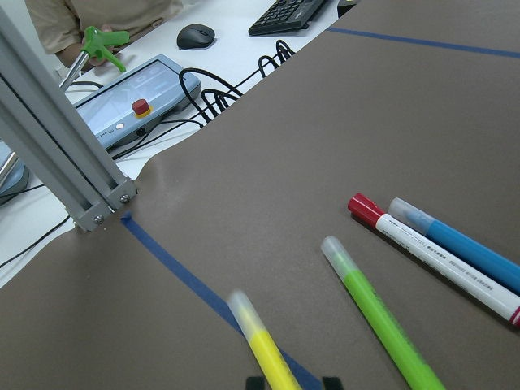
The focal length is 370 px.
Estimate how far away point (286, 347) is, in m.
0.255
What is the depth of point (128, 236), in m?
0.373
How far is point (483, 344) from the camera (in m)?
0.224
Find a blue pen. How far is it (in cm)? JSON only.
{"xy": [488, 262], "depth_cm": 24.7}
